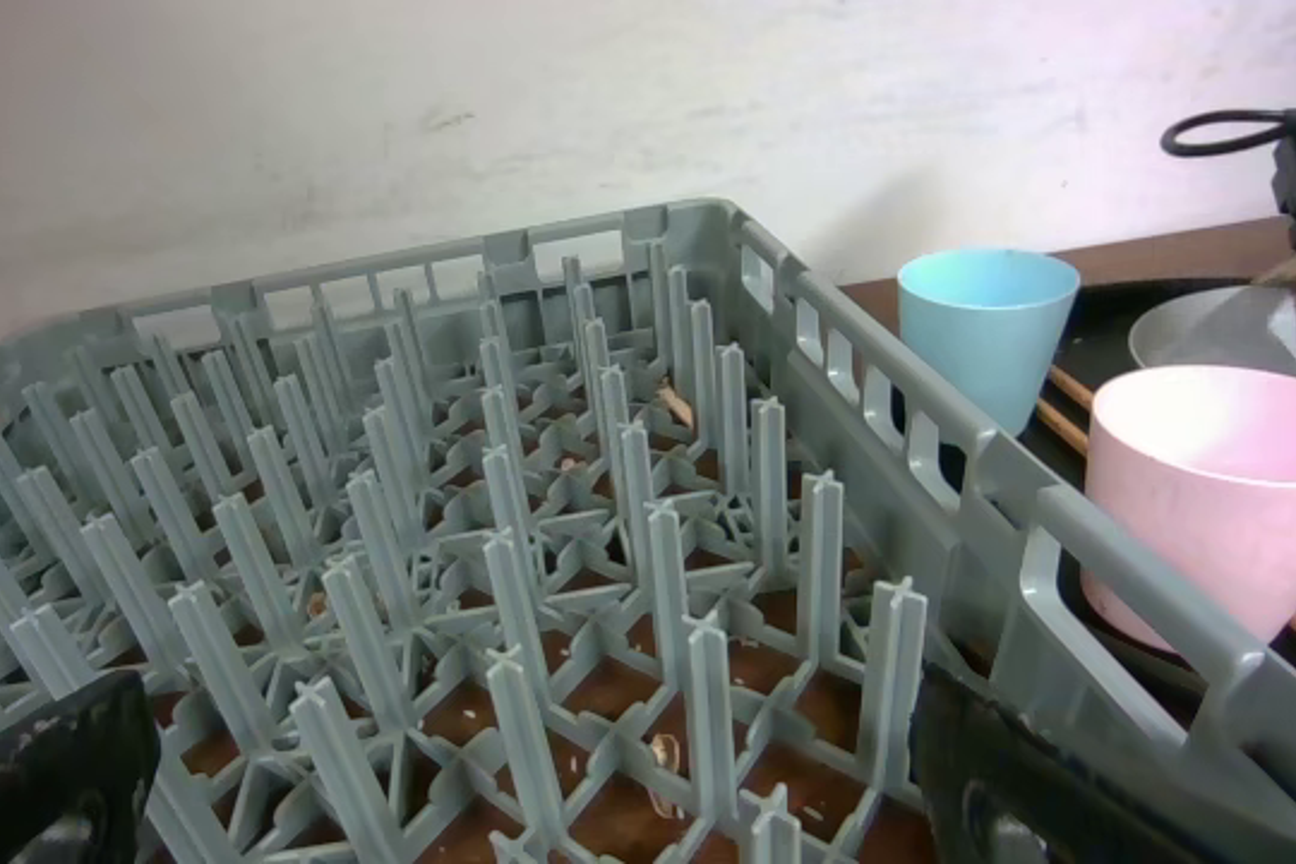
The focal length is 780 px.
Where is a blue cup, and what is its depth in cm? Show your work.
Location: (987, 325)
Endpoints: (900, 294), (1054, 354)
Size in the image = √((1054 - 900)² + (354 - 294)²) = 165 px
Real size ≈ 7.5 cm
Depth = focal length × real size / size in the image = 780 × 7.5 / 165 = 35.5 cm
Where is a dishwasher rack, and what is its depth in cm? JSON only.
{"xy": [493, 553], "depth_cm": 24.5}
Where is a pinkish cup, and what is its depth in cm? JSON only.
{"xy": [1198, 507], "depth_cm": 23.9}
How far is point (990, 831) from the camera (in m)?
0.082
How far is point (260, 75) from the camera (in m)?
0.526
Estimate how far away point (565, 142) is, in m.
0.549
